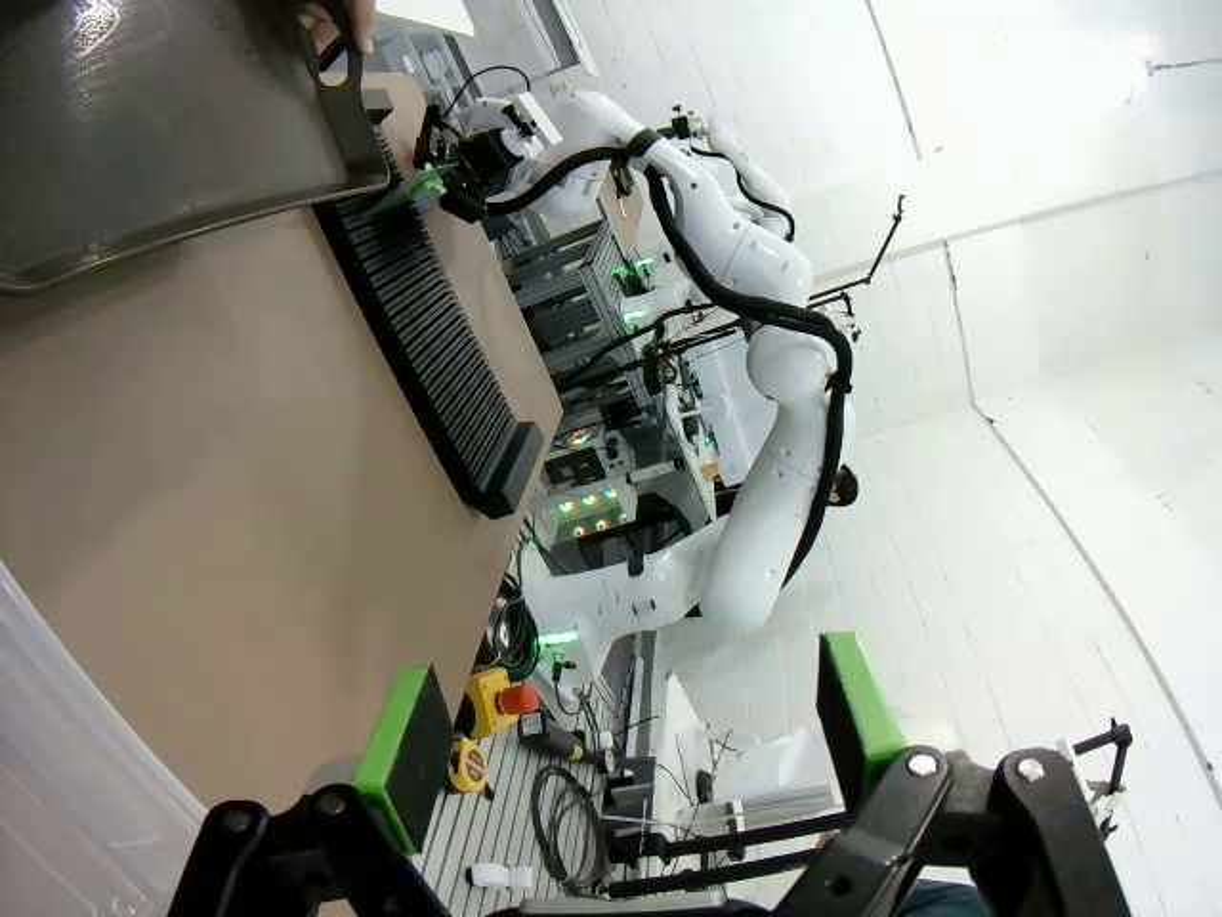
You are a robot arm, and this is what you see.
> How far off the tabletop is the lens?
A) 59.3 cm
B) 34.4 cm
B
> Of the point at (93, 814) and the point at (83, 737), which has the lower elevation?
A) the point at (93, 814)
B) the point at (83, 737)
A
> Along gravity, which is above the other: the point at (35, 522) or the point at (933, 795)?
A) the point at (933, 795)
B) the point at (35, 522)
A
